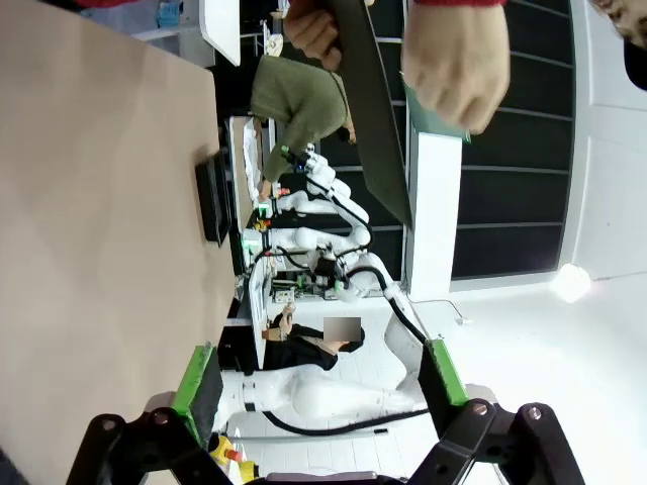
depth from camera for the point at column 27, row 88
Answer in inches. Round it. About 7 inches
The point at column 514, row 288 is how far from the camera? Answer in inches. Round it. About 211 inches
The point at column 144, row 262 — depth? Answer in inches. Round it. About 17 inches
